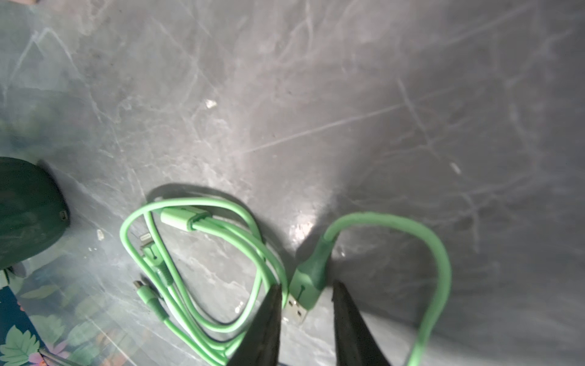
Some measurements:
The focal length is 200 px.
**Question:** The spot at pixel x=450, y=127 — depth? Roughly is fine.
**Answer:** The spot at pixel x=450, y=127 sits about 58 mm away.

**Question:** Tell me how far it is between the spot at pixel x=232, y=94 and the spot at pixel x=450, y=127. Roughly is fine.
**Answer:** Approximately 75 mm.

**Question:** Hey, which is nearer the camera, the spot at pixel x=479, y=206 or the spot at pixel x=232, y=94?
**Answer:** The spot at pixel x=479, y=206 is nearer.

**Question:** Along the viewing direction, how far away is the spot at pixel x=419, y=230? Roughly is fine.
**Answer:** Its depth is about 69 mm.

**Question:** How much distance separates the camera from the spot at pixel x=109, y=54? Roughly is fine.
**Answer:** Estimated at 100 mm.

